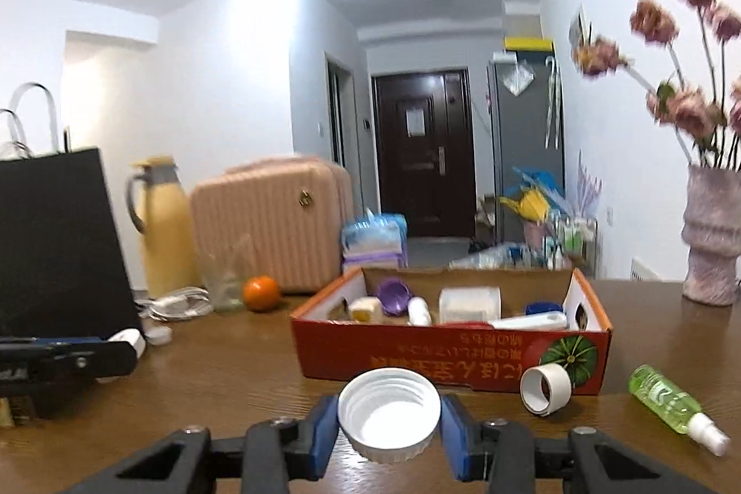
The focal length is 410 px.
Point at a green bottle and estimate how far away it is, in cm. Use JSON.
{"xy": [676, 408], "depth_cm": 28.7}
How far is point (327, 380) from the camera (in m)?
0.444
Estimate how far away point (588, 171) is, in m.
2.157
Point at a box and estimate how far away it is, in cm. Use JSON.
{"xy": [480, 358], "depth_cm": 38.2}
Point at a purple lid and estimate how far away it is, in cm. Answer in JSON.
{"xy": [392, 291], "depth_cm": 61.7}
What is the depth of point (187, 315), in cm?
66.5
